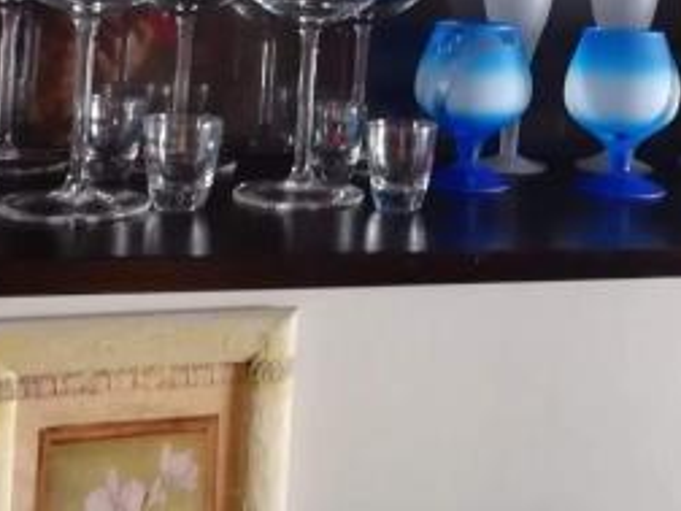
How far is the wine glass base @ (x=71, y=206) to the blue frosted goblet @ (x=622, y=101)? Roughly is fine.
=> 323 millimetres
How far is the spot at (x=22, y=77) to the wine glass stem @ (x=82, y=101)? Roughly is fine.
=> 176 millimetres
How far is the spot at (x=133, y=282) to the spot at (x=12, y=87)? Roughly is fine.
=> 288 millimetres
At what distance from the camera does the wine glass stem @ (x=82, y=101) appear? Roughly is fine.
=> 925 millimetres
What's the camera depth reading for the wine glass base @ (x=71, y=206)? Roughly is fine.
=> 884 millimetres
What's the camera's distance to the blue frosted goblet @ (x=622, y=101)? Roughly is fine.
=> 1020 millimetres
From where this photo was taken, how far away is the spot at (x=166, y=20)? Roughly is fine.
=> 1116 millimetres
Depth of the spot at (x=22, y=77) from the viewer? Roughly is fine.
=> 1083 millimetres
